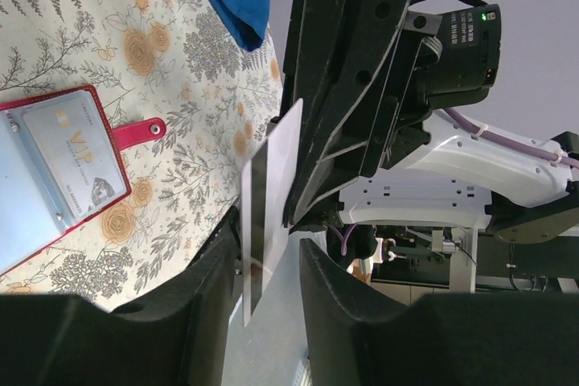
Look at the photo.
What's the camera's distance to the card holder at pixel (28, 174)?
0.241 meters.
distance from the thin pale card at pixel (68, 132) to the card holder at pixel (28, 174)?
0.046 meters.
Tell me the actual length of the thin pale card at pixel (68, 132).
0.088 meters.
